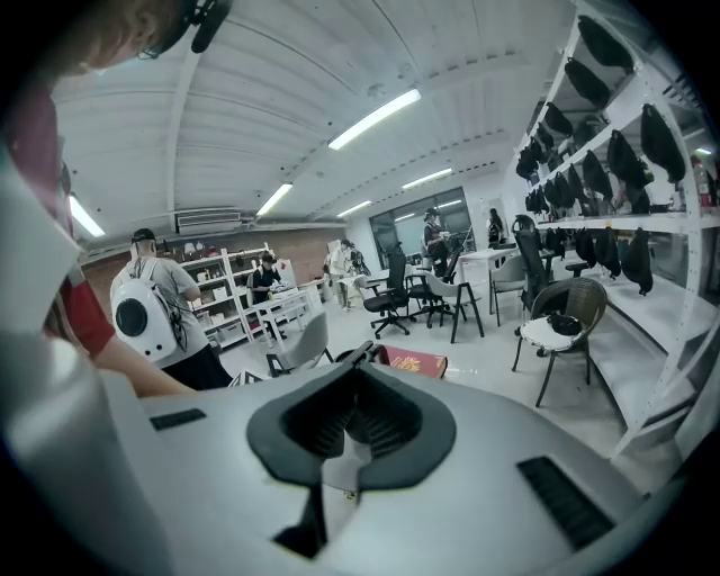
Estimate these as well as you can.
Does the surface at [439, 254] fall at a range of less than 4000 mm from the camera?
Yes.
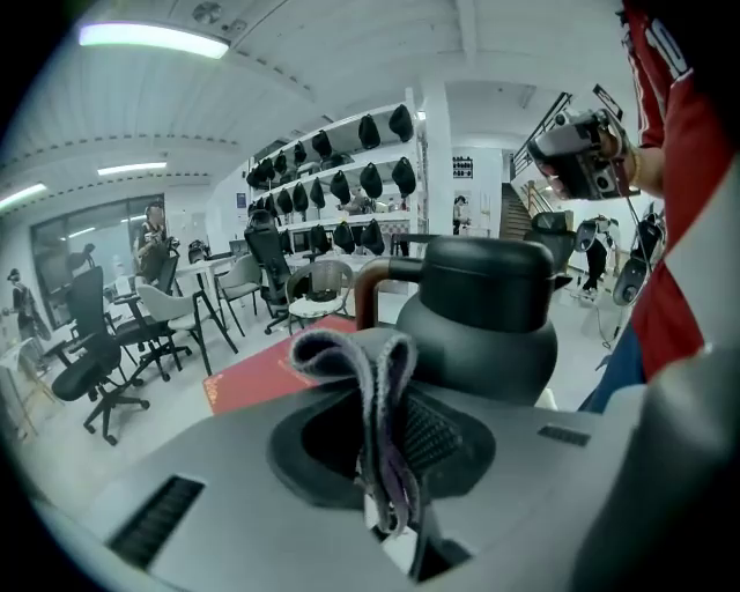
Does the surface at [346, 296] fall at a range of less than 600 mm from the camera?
No.
